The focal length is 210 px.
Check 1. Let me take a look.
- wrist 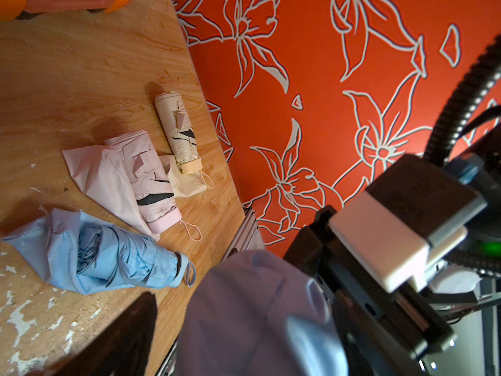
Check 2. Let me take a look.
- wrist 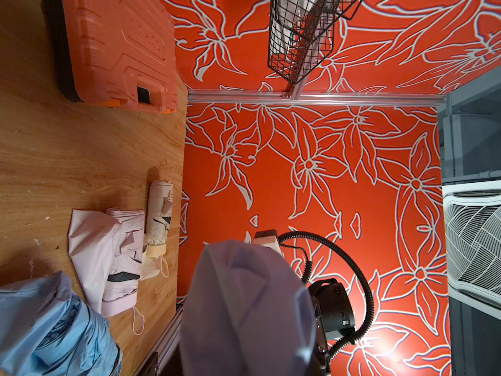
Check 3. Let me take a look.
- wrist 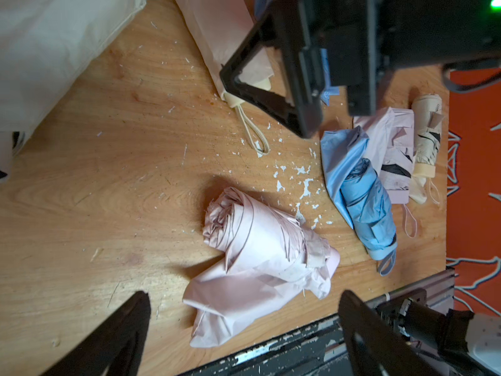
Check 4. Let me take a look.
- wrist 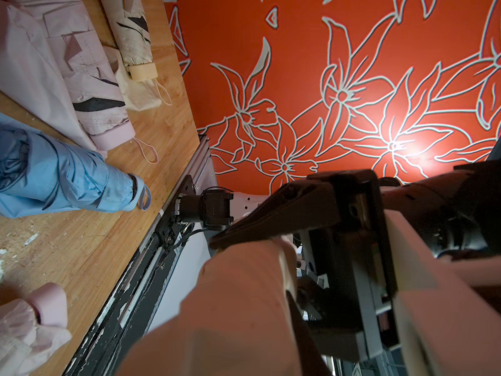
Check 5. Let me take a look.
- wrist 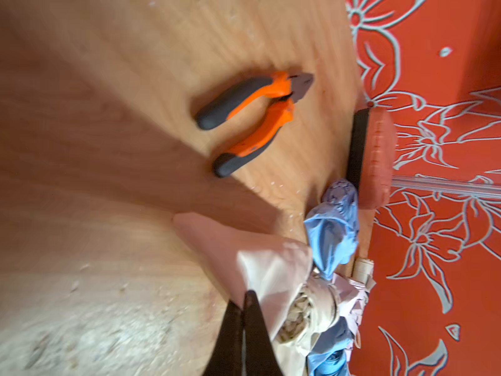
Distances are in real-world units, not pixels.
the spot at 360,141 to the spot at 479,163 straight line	52.7 cm
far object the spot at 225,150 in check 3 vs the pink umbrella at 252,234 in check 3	the spot at 225,150 in check 3
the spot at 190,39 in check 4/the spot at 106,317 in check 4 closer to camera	the spot at 106,317 in check 4
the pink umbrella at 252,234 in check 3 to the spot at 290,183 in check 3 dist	11.6 cm
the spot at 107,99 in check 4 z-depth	25.5 cm
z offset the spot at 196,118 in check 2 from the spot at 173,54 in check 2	36.8 cm
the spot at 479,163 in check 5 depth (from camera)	65.6 cm
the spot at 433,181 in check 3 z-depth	54.6 cm
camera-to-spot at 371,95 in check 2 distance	79.7 cm
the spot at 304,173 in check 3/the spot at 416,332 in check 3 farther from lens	the spot at 416,332 in check 3
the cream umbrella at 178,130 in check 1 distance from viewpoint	42.3 cm
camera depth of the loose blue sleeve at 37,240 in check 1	20.0 cm
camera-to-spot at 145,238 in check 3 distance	19.9 cm
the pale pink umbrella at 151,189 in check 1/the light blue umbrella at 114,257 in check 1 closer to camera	the light blue umbrella
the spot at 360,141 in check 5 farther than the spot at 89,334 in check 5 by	31.9 cm
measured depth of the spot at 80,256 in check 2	27.4 cm
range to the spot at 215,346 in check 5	6.6 cm
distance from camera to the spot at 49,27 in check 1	26.8 cm
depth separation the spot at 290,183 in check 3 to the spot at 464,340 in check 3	6.2 cm
